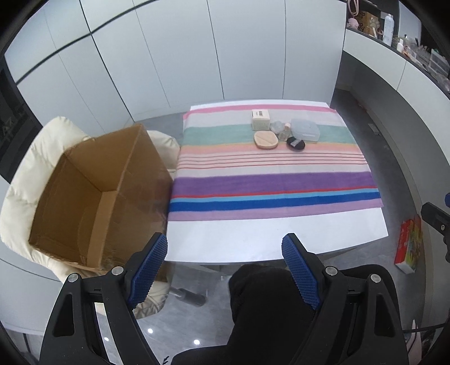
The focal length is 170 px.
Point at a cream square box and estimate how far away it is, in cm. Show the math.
Location: (261, 120)
Edges: (251, 120), (270, 120)
Span in the image = 270 − 251 = 19 px
Real span ≈ 5.3 cm
Distance = focal length × real span / span in the image = 170 × 5.3 / 19 = 47.4 cm
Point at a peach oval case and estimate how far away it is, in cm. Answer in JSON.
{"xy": [265, 140], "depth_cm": 44.5}
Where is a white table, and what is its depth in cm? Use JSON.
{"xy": [275, 238], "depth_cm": 33.1}
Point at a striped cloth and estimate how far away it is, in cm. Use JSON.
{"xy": [270, 185], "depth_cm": 39.3}
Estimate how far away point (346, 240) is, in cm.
30.1
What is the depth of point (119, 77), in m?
1.00
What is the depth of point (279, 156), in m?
0.43
